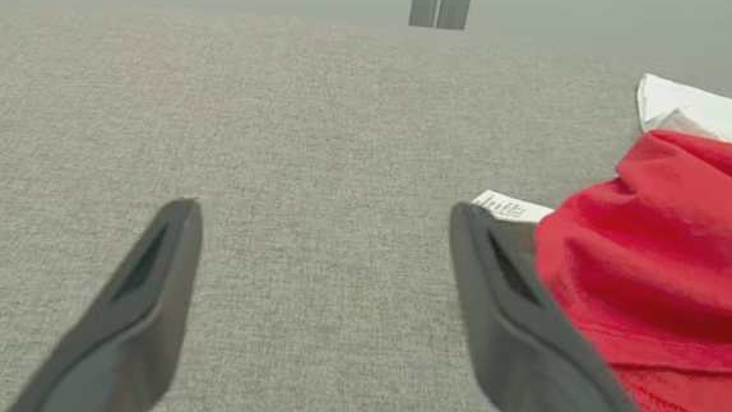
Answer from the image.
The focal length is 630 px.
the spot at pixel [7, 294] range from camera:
22.2 centimetres
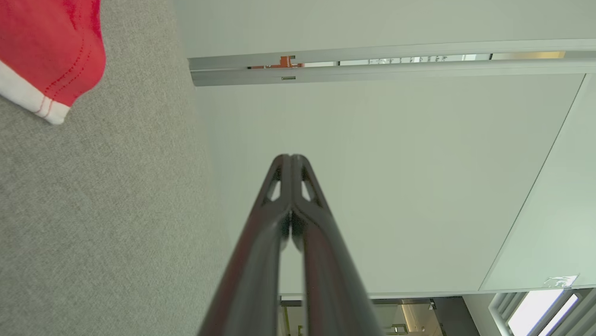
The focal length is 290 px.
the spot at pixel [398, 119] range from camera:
78.3 centimetres
